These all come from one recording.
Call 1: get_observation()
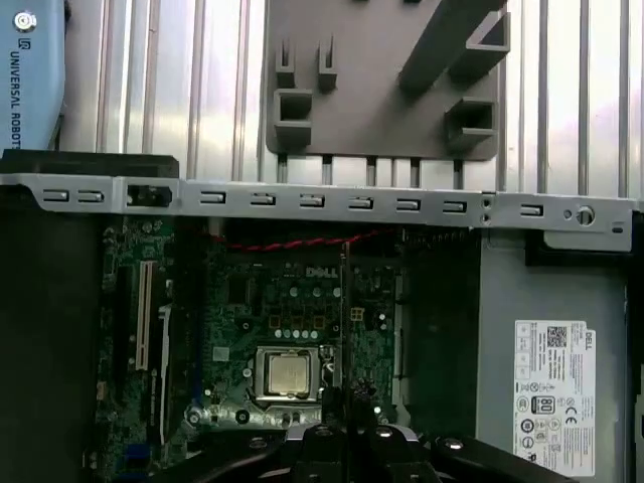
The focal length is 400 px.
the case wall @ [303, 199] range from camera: 18 cm
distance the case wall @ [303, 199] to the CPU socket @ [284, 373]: 20 cm
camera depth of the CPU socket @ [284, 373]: 33 cm
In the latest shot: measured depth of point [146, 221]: 33 cm
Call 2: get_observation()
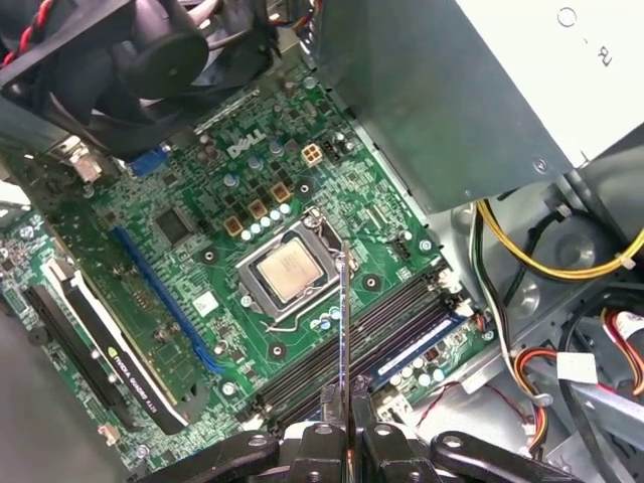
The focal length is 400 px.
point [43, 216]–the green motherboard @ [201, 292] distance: 10 cm
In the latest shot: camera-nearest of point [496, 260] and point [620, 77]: point [620, 77]
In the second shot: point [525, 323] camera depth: 28 cm
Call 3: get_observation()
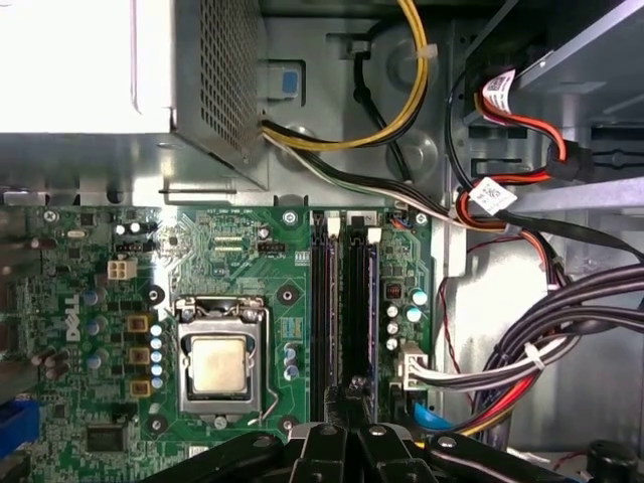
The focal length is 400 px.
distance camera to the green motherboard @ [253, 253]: 22 cm
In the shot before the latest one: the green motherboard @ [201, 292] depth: 26 cm
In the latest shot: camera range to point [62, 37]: 8 cm
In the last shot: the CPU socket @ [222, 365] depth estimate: 22 cm
